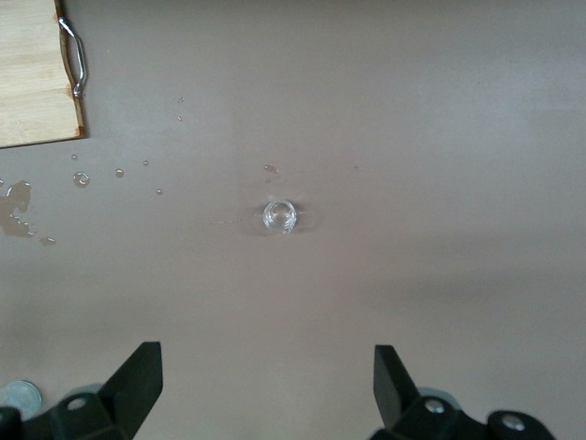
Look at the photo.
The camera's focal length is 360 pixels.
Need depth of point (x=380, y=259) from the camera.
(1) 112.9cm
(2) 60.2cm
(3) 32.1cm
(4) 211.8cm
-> (2) 60.2cm
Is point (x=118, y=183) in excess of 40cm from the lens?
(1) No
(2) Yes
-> (2) Yes
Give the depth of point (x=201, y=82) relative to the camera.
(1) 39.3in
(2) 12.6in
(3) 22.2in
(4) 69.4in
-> (3) 22.2in
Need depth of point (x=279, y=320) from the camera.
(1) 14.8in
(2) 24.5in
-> (2) 24.5in
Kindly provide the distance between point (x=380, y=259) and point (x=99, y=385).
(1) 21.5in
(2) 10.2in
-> (1) 21.5in
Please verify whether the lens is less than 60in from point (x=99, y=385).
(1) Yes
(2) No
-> (1) Yes
